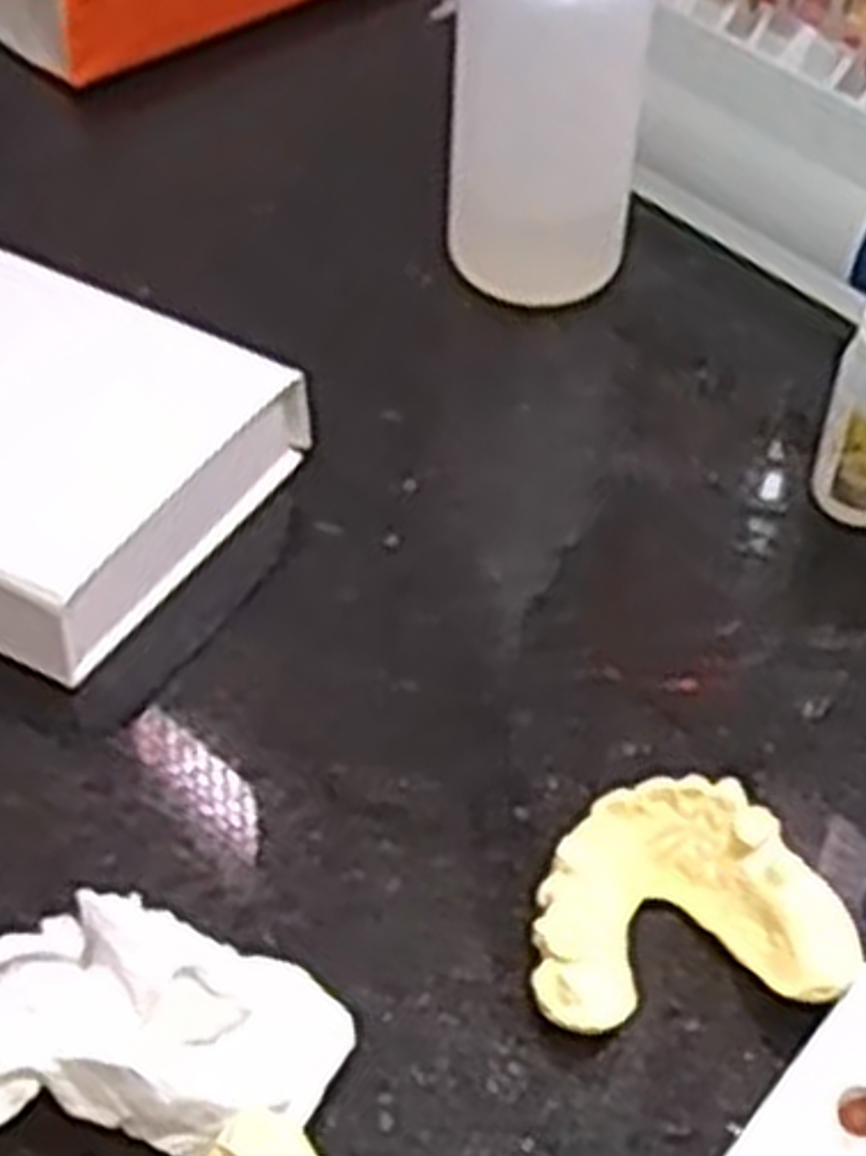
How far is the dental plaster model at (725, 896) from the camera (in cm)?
34.4
